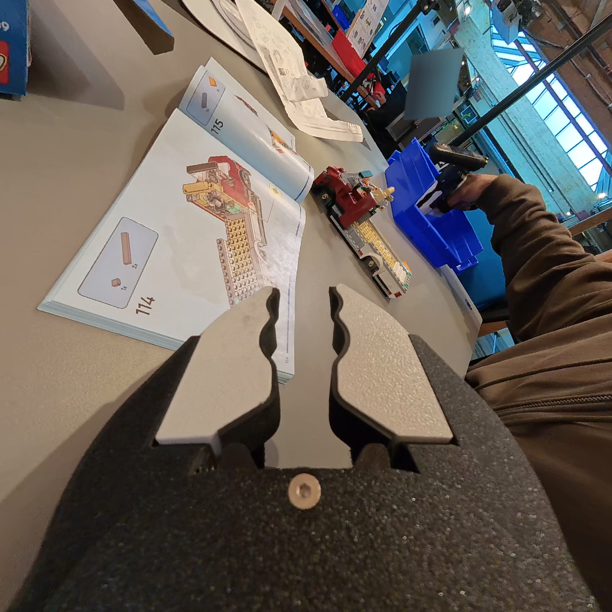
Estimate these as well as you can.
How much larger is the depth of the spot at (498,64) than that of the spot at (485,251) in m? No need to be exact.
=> Roughly 3.89 m.
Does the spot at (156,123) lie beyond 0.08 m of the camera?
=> Yes.
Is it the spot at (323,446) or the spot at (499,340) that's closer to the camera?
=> The spot at (323,446).
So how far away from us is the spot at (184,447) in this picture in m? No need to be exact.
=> Roughly 0.06 m.
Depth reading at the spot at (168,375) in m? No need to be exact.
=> Roughly 0.08 m.
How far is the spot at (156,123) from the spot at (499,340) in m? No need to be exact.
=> Roughly 4.25 m.
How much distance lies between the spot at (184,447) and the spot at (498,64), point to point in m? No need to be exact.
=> Roughly 7.42 m.
